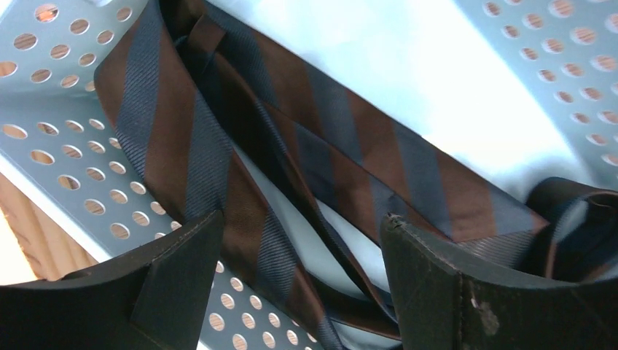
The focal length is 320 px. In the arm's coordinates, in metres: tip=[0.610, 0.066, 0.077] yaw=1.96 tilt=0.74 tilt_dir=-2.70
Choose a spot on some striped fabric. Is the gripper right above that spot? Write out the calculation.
Striped fabric: pixel (239, 95)
Where the gripper would land: (302, 202)
Gap right in the image ≈ -0.033 m
Gap up in the image ≈ 0.060 m
Image right, in the arm's axes = (cos(yaw), sin(yaw)) = (cos(1.96), sin(1.96)) = (-0.379, 0.925)
Image up, in the arm's axes = (-sin(yaw), cos(yaw)) = (-0.925, -0.379)
Move = gap right × image right + gap up × image up = -0.033 × (-0.379, 0.925) + 0.060 × (-0.925, -0.379) = (-0.043, -0.053) m
New position = tip + move = (0.610, 0.066) + (-0.043, -0.053) = (0.567, 0.013) m
Length of the move = √((-0.043)² + (-0.053)²) = 0.068 m
Lined up (within 0.02 m)? 0.068 ≥ 0.02, so no
